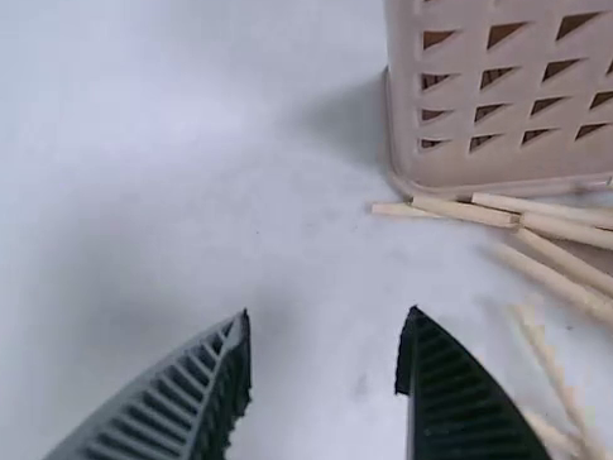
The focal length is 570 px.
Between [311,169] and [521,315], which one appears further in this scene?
[311,169]

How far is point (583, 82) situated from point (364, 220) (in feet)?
0.27

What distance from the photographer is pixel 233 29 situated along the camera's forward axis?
0.26m

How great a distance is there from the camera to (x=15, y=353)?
0.21m

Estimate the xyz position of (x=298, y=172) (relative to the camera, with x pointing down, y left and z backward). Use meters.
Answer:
(-0.022, 0.003, -0.219)

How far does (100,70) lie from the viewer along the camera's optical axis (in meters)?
0.26

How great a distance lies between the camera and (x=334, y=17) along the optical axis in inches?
9.88

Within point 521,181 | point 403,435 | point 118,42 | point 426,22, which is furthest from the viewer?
point 118,42

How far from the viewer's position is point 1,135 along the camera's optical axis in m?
0.25

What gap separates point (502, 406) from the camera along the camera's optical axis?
97 mm

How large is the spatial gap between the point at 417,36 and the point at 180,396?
95 mm

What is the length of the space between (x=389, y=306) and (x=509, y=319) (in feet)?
0.12

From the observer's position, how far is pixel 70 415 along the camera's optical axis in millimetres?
193

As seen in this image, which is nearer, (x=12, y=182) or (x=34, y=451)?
(x=34, y=451)

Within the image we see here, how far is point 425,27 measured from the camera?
0.13 metres

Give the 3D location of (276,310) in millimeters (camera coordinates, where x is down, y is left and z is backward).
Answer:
(28, 11, -197)

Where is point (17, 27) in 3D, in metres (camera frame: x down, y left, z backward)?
(-0.103, 0.147, -0.285)

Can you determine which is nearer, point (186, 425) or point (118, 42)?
point (186, 425)

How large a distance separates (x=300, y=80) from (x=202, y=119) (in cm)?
4.4

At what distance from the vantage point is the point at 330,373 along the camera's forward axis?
18.5cm

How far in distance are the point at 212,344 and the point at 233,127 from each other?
131 mm

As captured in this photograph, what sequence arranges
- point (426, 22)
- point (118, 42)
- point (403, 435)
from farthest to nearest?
point (118, 42) → point (403, 435) → point (426, 22)

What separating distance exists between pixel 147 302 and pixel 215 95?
0.09 m
